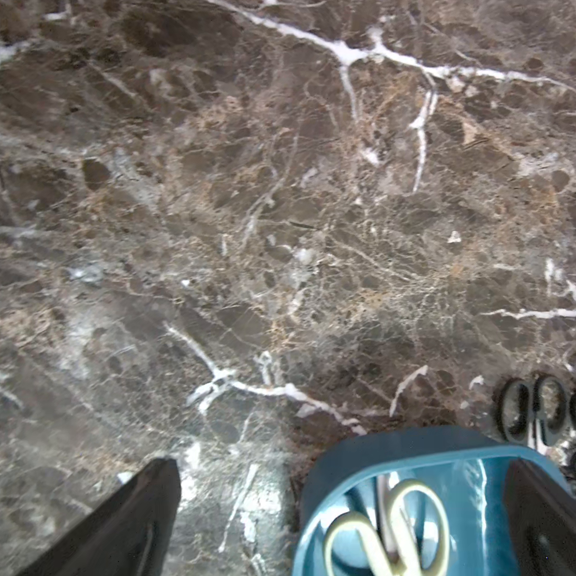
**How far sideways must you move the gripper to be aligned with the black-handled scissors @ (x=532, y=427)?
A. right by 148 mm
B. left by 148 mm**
A.

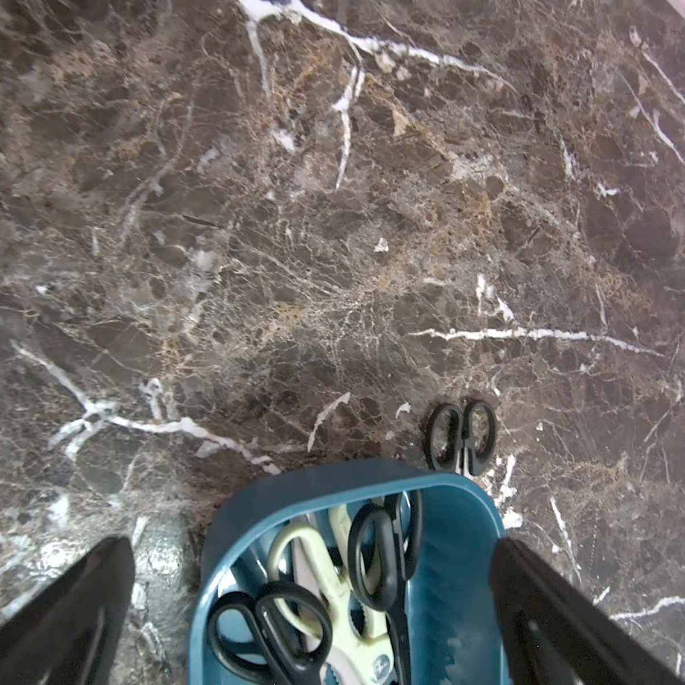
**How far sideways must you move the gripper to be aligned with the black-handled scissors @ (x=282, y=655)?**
Left by 14 mm.

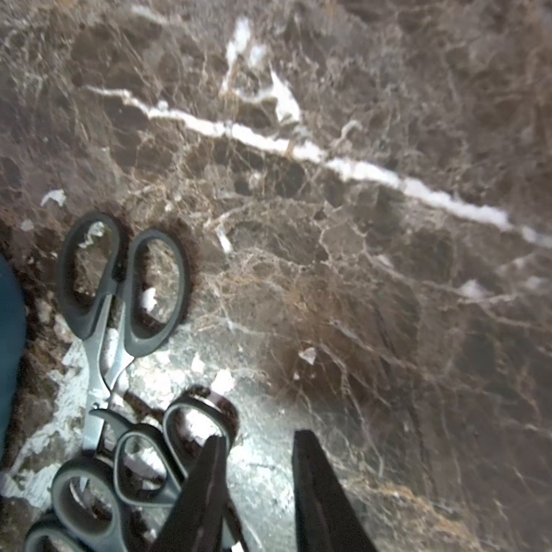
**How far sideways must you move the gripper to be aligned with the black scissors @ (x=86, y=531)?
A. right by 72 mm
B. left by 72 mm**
B.

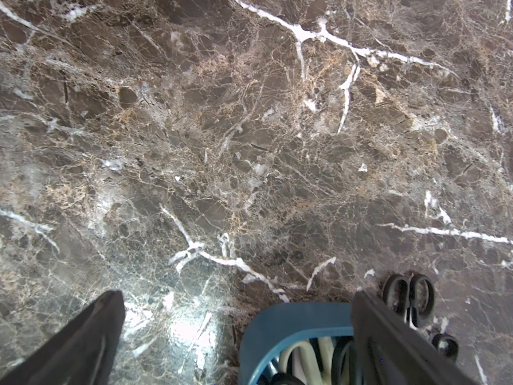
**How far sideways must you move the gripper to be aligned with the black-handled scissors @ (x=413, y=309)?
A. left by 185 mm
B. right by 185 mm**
B.

